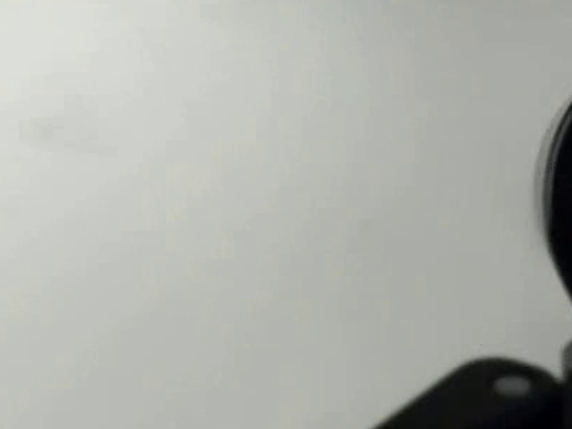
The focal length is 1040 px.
Prompt: Find the distance between point x=500, y=323 and the camera. Don't use digits.
Response: thirty-five centimetres

Prompt: Work out how far point x=200, y=99 is from the camera's viewpoint. Don't use digits.
Response: thirty-six centimetres

Prompt: Range to point x=351, y=344? Don't use digits.
Response: thirty-six centimetres

